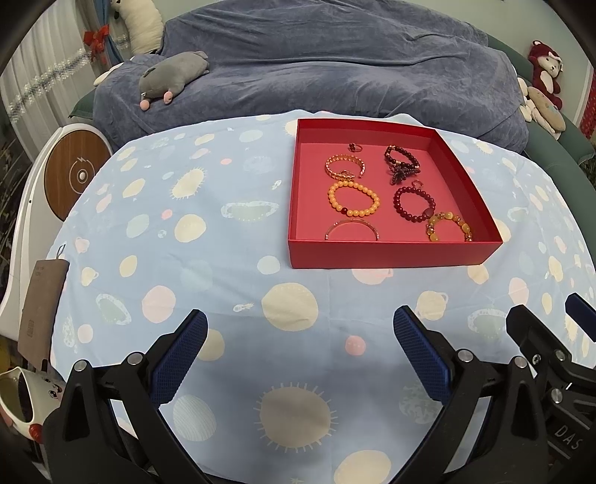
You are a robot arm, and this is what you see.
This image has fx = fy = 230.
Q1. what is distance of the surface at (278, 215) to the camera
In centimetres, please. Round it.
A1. 28 cm.

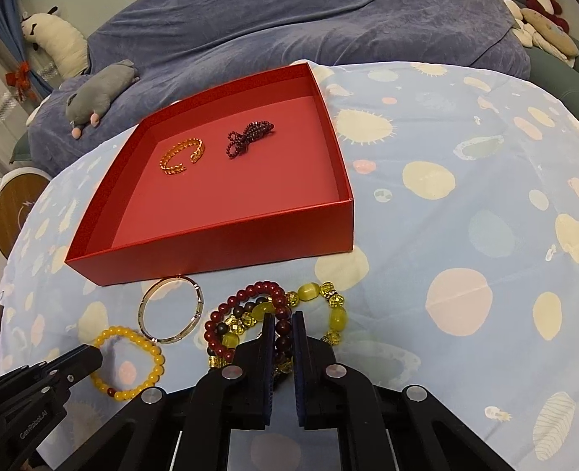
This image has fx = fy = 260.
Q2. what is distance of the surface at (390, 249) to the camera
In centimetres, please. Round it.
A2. 16 cm.

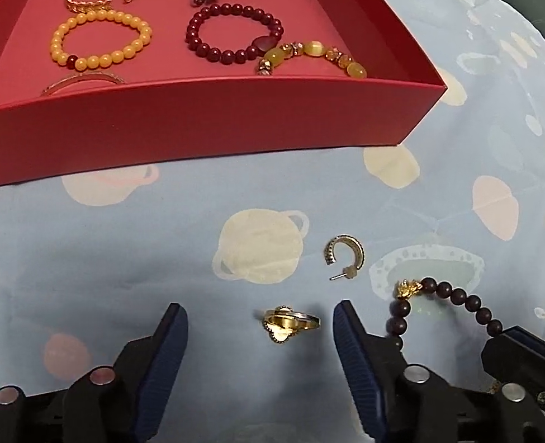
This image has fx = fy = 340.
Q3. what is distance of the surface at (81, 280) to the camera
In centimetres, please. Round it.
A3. 12 cm.

